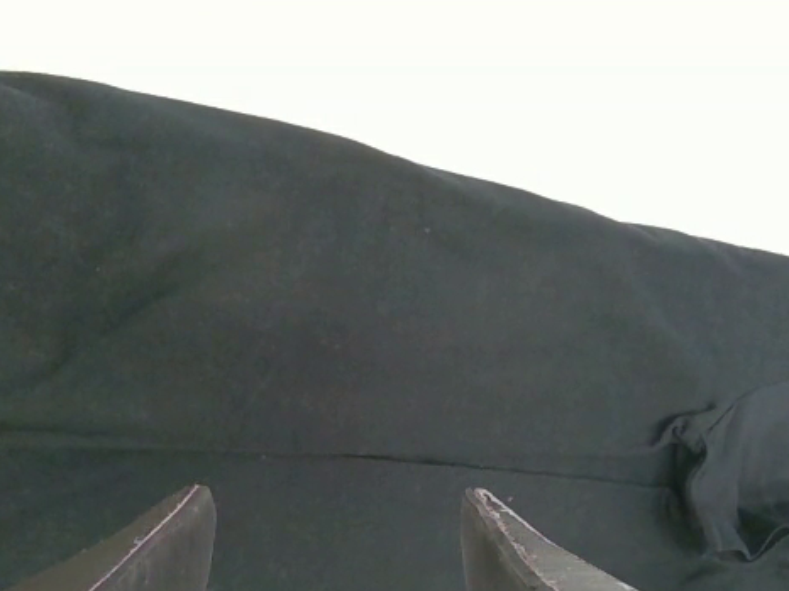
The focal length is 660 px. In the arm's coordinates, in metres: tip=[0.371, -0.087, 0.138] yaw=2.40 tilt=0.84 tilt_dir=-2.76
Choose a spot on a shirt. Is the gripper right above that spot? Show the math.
Shirt: pixel (329, 317)
Going straight down, the gripper lands at: (206, 419)
Error right in the picture: about 0.053 m
Error up in the picture: about 0.040 m
Picture right, in the arm's axes = (cos(yaw), sin(yaw)) = (cos(2.40), sin(2.40)) = (-0.737, 0.675)
Picture up, in the arm's axes = (-sin(yaw), cos(yaw)) = (-0.675, -0.737)
Move = error right * picture right + error up * picture up = 0.053 * (-0.737, 0.675) + 0.040 * (-0.675, -0.737) = (-0.066, 0.006) m
Target = tip + move = (0.371, -0.087) + (-0.066, 0.006) = (0.305, -0.081) m
Distance to move = sqrt((-0.066)^2 + 0.006^2) = 0.066 m
Lined up (within 0.02 m)? 0.066 >= 0.02, so no
